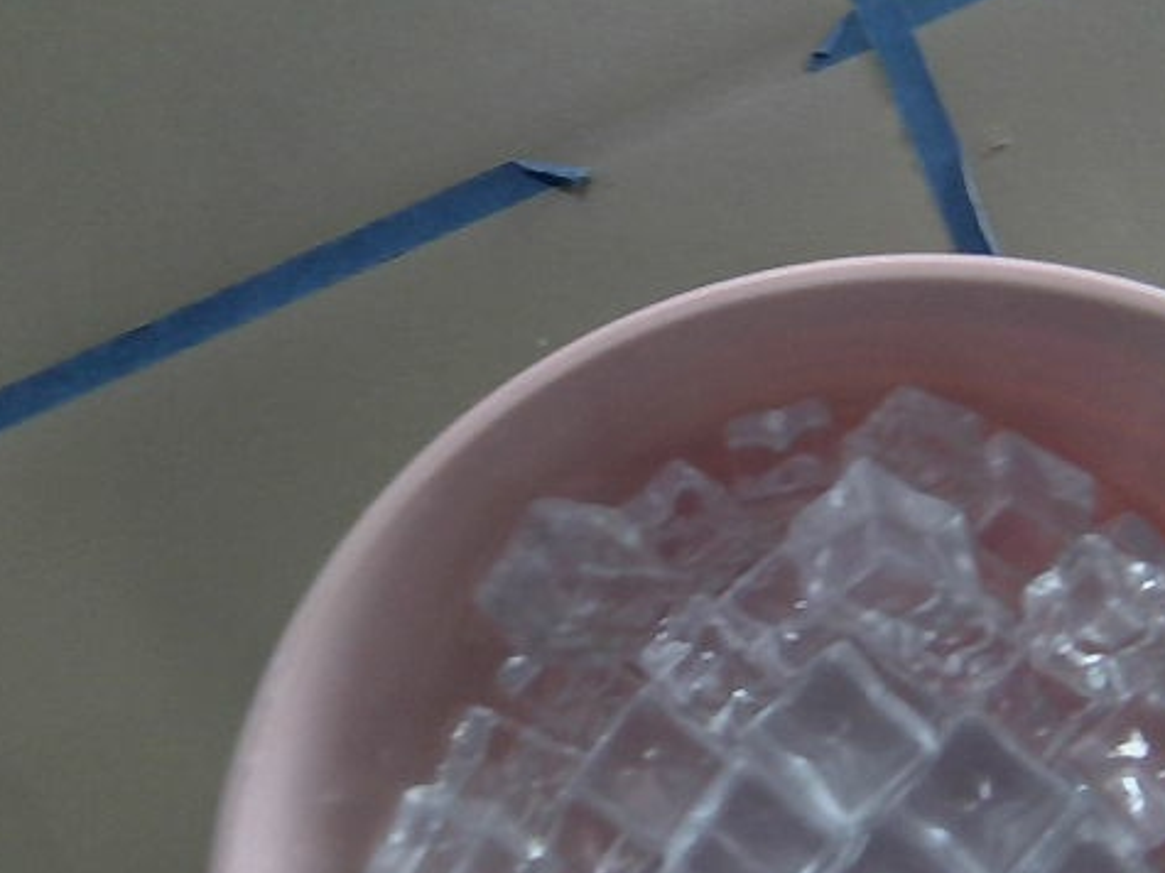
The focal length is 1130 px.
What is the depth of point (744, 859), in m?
0.195
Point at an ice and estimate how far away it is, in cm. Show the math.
Position in the image: (1104, 629)
Opposite edges: (1052, 569), (1156, 680)
Apparent span = sqrt((1156 - 1052)^2 + (680 - 569)^2) = 152 px
Actual span: about 2.5 cm
Distance = focal length * actual span / apparent span = 1130 * 2.5 / 152 = 18.6 cm
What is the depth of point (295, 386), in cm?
27.2
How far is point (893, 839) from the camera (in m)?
0.192
